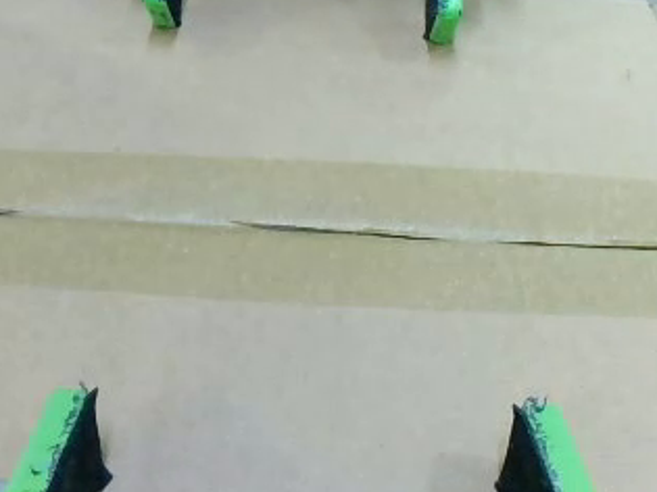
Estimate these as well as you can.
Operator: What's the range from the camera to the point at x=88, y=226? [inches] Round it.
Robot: Approximately 8 in.
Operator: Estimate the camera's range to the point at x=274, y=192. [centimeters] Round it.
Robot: Close to 20 cm.
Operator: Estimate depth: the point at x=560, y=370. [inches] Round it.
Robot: The point at x=560, y=370 sits about 7 in away.
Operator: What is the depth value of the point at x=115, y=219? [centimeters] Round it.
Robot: 19 cm from the camera.
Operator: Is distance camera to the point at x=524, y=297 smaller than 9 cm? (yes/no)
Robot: No
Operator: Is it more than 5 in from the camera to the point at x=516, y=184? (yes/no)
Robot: Yes
